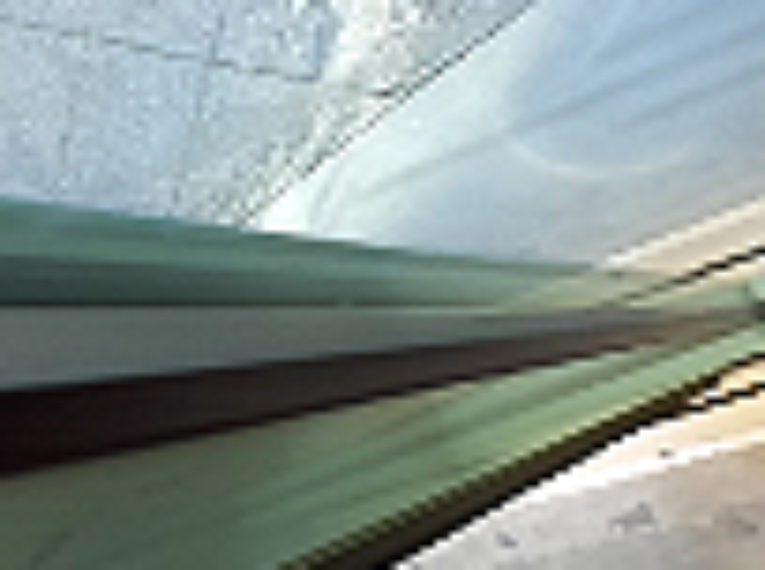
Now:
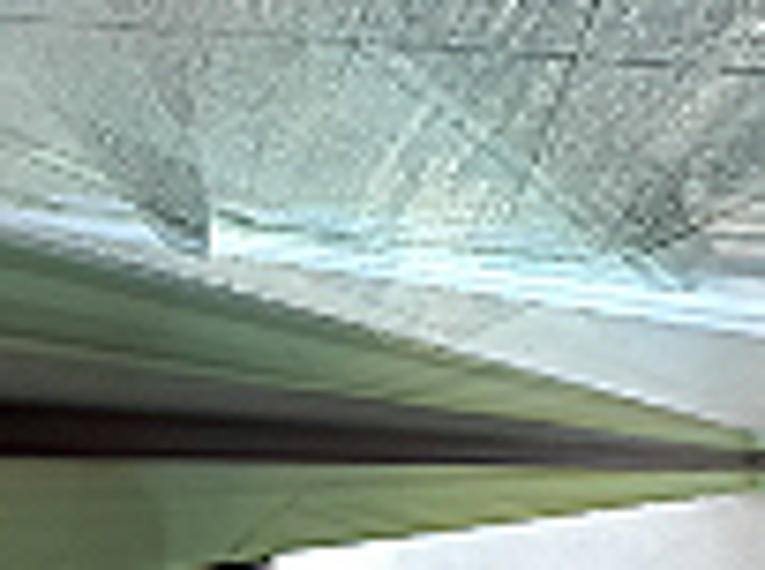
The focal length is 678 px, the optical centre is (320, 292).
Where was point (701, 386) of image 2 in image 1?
[712, 135]
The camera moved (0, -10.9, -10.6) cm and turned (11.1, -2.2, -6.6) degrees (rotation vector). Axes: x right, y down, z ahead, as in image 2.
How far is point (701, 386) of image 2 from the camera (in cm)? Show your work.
In image 1: (712, 135)
Lens distortion: small
With the camera's turn undone = (712, 135) rotated by (-11.1, 2.2, 6.6) degrees = (748, 314)
Disparity in y = 314 − 386 = -72 px
Pixels from centre = 314 − 292 = 22 px
Depth = (focal length × move down − pixels from centre × move ahead) / disparity = (678 × (-10.9) − 22 × (-10.6)) / (-72) = (-7390.2 − (-233.2)) / (-72) = -7157 / (-72) = 99.4 cm
